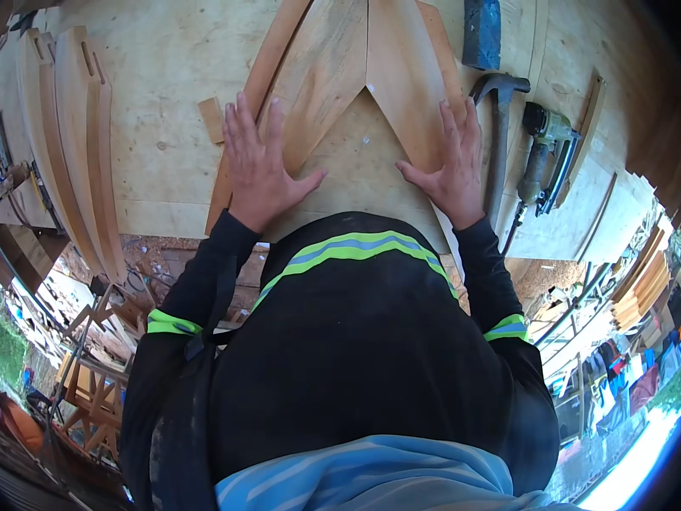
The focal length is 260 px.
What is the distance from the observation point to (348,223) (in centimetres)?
36.2

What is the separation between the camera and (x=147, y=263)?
1.594 metres

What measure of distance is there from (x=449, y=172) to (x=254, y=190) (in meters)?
0.261

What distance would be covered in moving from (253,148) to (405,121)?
21.1 centimetres

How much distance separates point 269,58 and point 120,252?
56.2cm

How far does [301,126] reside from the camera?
32.4 centimetres

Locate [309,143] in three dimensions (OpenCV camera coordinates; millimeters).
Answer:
(-41, -157, 342)

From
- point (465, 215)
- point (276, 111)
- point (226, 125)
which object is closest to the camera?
point (276, 111)

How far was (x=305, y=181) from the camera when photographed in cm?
35.0

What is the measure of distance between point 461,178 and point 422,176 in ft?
0.189

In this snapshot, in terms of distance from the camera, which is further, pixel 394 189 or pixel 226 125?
pixel 394 189

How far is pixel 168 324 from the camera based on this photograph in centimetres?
29.2

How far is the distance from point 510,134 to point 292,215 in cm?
43.7

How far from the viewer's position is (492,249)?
0.342m

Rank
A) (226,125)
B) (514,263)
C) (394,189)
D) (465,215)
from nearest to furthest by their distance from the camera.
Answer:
(226,125), (465,215), (394,189), (514,263)

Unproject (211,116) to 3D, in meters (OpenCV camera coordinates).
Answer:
(-0.192, -0.212, 0.321)

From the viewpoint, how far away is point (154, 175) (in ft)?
1.257

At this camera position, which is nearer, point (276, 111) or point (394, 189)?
point (276, 111)

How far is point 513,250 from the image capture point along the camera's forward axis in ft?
1.744

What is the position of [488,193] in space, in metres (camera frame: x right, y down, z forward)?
(0.281, -0.112, 0.425)

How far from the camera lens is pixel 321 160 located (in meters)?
0.400

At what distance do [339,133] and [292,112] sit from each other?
3.41 inches

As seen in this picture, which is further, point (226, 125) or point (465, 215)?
point (465, 215)
